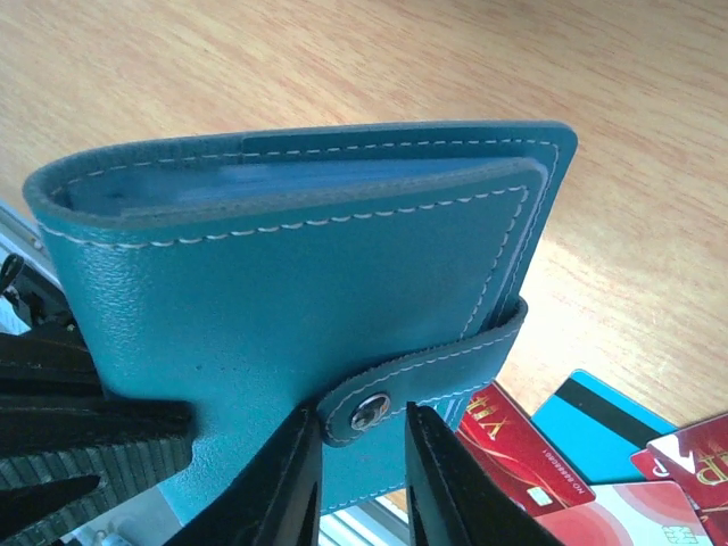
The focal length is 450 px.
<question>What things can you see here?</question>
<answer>A teal wallet, several cards, black gripper fingers and a wooden surface.</answer>
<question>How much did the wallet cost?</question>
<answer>Can't tell from the photo.</answer>
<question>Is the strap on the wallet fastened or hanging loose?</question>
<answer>The strap is folded over the front and looks fastened at the metal snap.</answer>
<question>If I'm looking through this camera, how far away is the card holder located at [284, 284]? Roughly is fine.</question>
<answer>0.07 m</answer>
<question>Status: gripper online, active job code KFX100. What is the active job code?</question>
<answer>The active job code is KFX100.</answer>
